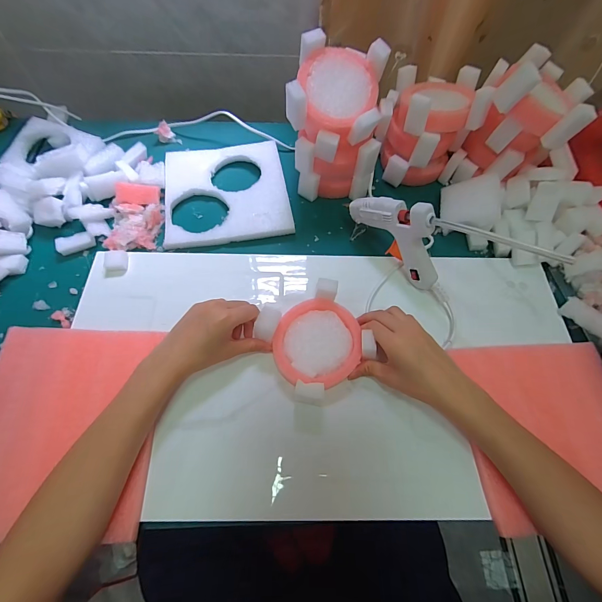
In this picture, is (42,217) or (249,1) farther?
(249,1)

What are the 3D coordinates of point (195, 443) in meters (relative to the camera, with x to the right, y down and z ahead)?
(-0.107, 0.145, 0.329)

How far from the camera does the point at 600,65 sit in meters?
0.557

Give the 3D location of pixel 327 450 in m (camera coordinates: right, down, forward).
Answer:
(0.028, 0.156, 0.338)

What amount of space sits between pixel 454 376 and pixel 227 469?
24.3 cm

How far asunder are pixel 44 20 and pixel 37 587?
814 millimetres

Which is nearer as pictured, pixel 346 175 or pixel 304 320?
pixel 304 320

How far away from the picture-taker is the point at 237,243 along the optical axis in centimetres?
45.4

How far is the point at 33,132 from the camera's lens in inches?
19.70

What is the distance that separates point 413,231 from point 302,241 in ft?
0.514

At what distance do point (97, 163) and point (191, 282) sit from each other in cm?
25.1

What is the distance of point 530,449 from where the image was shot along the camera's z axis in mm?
285

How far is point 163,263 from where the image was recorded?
42.0 cm

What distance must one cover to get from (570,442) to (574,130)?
0.342m

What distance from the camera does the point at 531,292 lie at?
0.415 m

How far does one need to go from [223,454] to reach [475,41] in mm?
741

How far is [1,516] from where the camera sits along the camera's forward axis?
0.949 feet

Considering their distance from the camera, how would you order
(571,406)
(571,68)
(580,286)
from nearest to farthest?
(571,406) → (580,286) → (571,68)

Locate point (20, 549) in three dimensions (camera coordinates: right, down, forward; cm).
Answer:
(-20.8, 18.4, 24.0)

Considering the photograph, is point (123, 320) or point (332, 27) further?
point (332, 27)

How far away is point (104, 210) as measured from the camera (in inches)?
17.79

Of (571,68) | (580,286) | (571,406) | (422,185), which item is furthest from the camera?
(571,68)

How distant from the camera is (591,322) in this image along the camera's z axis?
0.372 m
